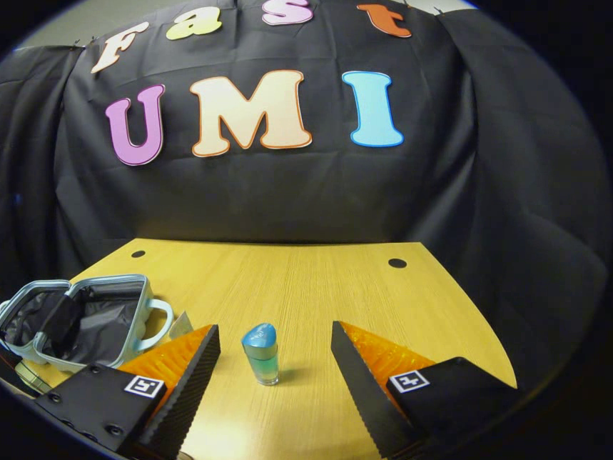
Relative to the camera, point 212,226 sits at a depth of 71.9cm.
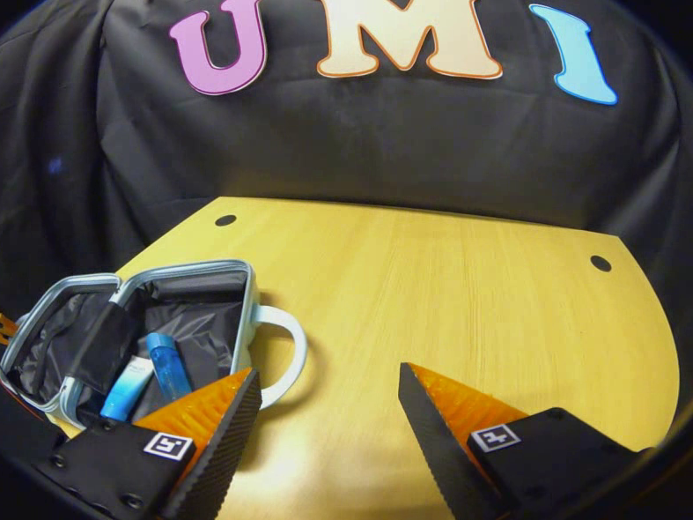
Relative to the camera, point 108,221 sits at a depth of 78.6cm.
